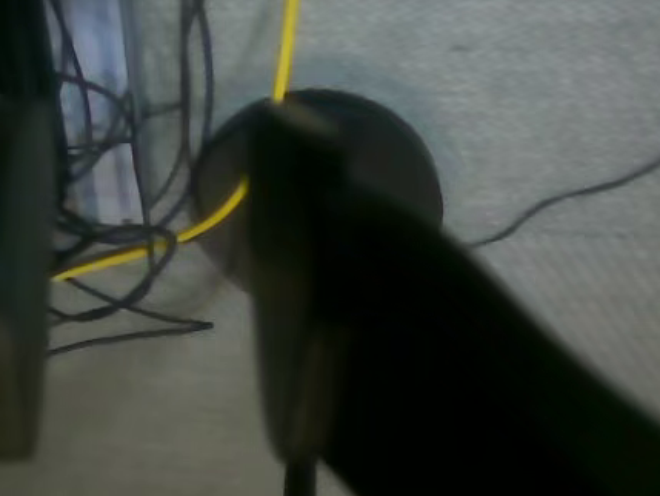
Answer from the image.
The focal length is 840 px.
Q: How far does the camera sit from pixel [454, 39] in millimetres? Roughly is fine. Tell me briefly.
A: Around 642 mm.
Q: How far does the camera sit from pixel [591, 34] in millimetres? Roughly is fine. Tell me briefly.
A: Around 643 mm.
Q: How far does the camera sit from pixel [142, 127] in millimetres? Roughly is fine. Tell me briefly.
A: Around 677 mm.
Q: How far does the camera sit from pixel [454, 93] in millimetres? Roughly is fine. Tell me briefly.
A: Around 666 mm.
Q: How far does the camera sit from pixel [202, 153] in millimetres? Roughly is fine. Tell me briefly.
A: Around 686 mm.
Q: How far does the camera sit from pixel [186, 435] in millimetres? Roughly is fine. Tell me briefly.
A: Around 905 mm.
